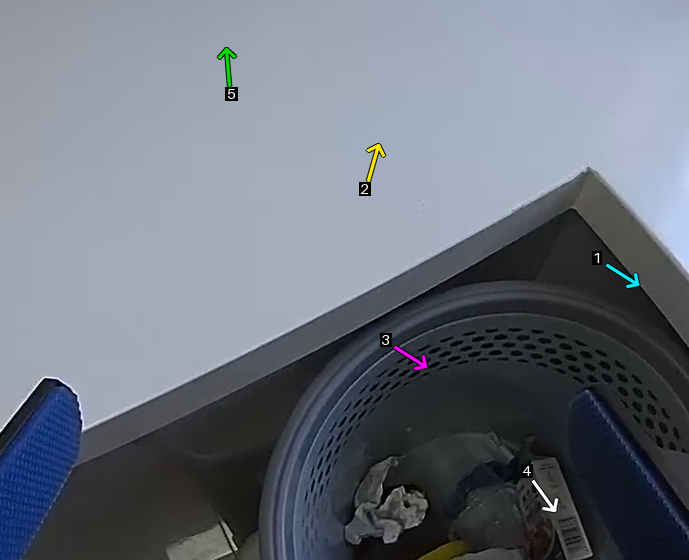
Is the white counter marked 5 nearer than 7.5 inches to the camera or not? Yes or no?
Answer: no
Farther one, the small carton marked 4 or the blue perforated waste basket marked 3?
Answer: The small carton is the farther one.
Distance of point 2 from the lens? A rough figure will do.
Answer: About 12 inches.
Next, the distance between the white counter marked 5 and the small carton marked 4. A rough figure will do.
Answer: Roughly 17 inches in a straight line.
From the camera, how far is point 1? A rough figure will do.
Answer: About 13 inches from the camera.
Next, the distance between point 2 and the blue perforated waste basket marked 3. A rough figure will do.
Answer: My estimate is 6 inches.
